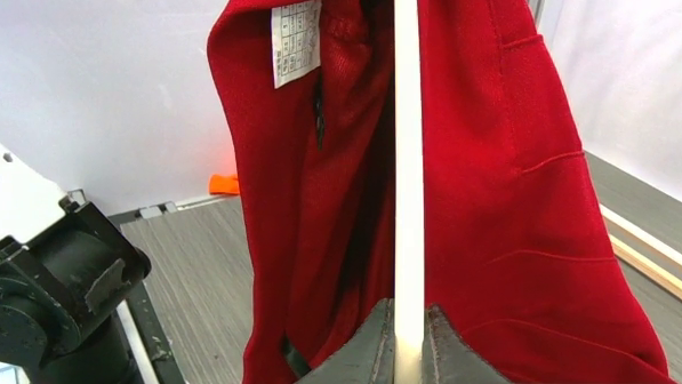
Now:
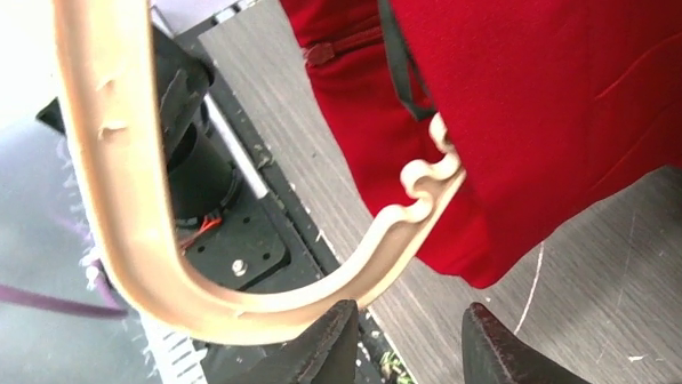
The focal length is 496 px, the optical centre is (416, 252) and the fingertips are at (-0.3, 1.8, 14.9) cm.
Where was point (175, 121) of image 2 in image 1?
[100, 305]
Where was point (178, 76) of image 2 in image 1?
[117, 264]
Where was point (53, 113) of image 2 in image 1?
out of view
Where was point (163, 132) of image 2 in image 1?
[86, 312]
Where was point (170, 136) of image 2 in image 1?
[91, 318]
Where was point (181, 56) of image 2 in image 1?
[125, 245]
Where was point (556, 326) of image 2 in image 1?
out of view
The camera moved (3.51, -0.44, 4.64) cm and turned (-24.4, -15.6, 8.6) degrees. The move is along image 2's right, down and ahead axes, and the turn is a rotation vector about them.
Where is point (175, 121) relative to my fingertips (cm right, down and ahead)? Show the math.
Same point in image 1: (100, 305)
Lens distortion: small
Corrected for the turn = (100, 305) rotated by (24.4, 15.6, -8.6) degrees = (255, 128)
Disparity in x = 255 − 175 = 80 px
Pixels from centre = 255 − 416 = -161 px
Depth = (focal length × move right − pixels from centre × move ahead) ÷ disparity = (496 × 3.51 − (-161) × 4.64) ÷ 80 = (1740.96 − (-747.04)) ÷ 80 = 2488 ÷ 80 = 31.1 cm
Right of the camera ≈ -15.3 cm
Down from the camera ≈ -8.3 cm
Offset = (right, down, depth) − fingertips = (-15.3, -8.3, 31.1) − (-0.3, 1.8, 14.9) = (-15.0, -10.1, 16.2) cm
Between the fingers? no
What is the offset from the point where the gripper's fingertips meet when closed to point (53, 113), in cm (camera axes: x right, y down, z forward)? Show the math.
Same point in image 1: out of view, so can't triangulate
Depth ≈ 27.5 cm
Right of the camera ≈ -20.5 cm
Down from the camera ≈ -7.8 cm
Offset = (right, down, depth) − fingertips = (-20.5, -7.8, 27.5) − (-0.3, 1.8, 14.9) = (-20.2, -9.6, 12.6) cm
Between the fingers? no
